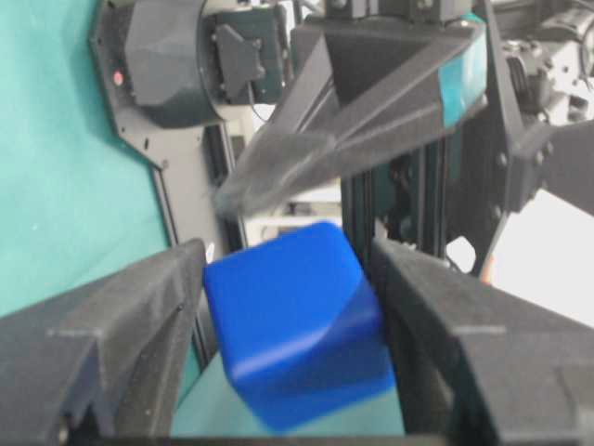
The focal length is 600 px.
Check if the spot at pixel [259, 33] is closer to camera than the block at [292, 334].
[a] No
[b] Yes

a

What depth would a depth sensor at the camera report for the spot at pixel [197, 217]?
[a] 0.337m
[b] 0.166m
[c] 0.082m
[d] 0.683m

d

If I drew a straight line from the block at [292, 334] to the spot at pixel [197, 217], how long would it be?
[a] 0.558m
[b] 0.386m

a

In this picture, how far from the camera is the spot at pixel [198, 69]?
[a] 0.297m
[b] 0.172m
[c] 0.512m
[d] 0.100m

c

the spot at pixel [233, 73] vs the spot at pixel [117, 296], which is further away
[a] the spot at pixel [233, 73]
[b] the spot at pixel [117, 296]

a

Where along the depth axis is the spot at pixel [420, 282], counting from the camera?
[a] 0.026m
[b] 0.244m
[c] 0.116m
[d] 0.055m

c

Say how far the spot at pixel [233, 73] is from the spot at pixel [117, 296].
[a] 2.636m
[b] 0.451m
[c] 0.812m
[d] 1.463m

b

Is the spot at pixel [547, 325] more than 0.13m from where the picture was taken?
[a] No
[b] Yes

a

